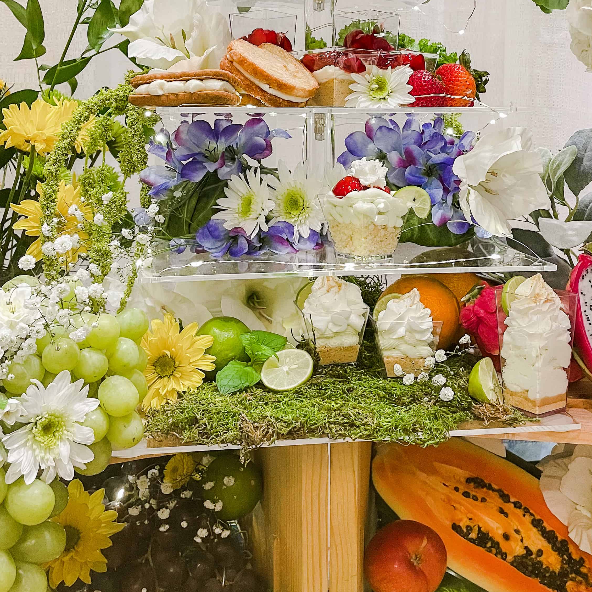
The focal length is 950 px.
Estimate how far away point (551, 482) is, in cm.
72.7
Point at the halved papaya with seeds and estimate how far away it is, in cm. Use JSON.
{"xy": [504, 532], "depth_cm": 71.8}
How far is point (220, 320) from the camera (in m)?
0.758
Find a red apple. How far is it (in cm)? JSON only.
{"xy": [405, 562], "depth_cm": 70.4}
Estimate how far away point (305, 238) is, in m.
0.758
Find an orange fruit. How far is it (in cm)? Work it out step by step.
Location: (433, 303)
Endpoints: (407, 276), (461, 334)
Apparent size = √((461 - 407)² + (334 - 276)²) = 79 px
Real size ≈ 6.3 cm
Distance = focal length × real size / apparent size = 950 × 6.3 / 79 = 75.8 cm
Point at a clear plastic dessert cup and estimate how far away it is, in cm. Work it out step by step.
Location: (530, 369)
Endpoints: (533, 413), (555, 291)
Apparent size = √((555 - 533)² + (413 - 291)²) = 124 px
Real size ≈ 9.4 cm
Distance = focal length × real size / apparent size = 950 × 9.4 / 124 = 72.0 cm
